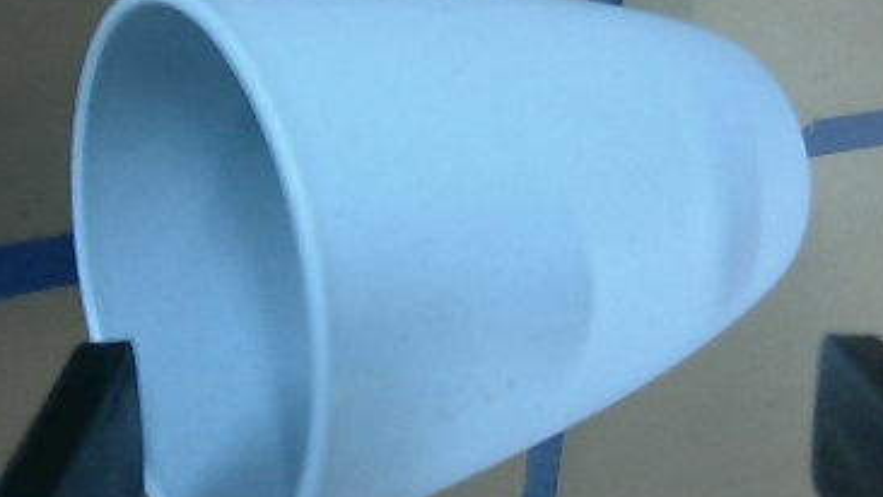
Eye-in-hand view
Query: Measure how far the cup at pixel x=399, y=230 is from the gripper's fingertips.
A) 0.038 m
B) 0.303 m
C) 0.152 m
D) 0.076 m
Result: A
